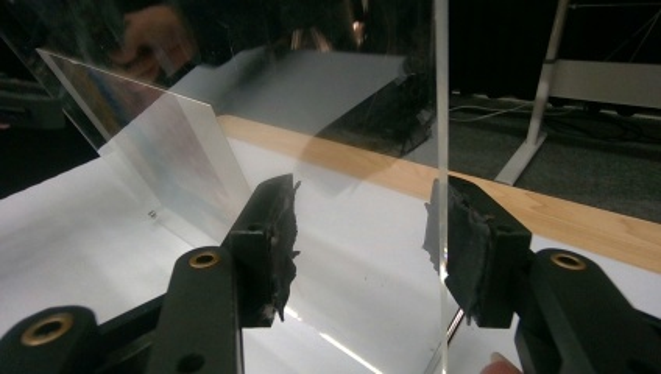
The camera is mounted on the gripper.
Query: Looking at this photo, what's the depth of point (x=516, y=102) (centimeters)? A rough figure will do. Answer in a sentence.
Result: Point (x=516, y=102) sits 191 centimetres from the camera.
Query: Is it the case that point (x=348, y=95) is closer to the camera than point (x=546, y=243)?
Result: Yep.
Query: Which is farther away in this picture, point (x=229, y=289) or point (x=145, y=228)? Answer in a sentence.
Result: Ranking point (x=229, y=289) and point (x=145, y=228) by depth, the farther comes out as point (x=145, y=228).
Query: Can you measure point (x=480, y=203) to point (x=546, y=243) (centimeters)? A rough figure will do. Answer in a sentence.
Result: Measured in 3D, the distance from point (x=480, y=203) to point (x=546, y=243) is 24 centimetres.
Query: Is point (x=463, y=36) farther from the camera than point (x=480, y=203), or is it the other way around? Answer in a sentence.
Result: Looking at point (x=463, y=36) and point (x=480, y=203), the one further back is point (x=463, y=36).
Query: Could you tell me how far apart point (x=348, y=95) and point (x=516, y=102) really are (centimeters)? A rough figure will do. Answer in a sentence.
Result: Between point (x=348, y=95) and point (x=516, y=102), the distance is 216 centimetres.
